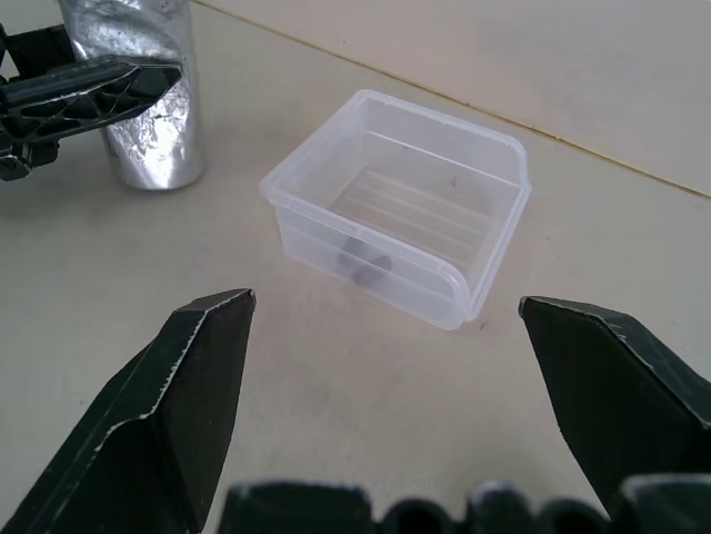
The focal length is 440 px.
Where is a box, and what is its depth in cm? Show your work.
Position in the image: (367, 250)
Opposite edges: (290, 153), (506, 246)
Size in pixels = √((506 - 290)² + (246 - 153)²) = 235 px
Real size ≈ 11.7 cm
Distance = focal length · real size / size in pixels = 440 · 11.7 / 235 = 21.9 cm
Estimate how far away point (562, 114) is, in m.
0.344
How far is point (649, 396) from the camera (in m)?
0.063
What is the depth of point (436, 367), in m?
0.195
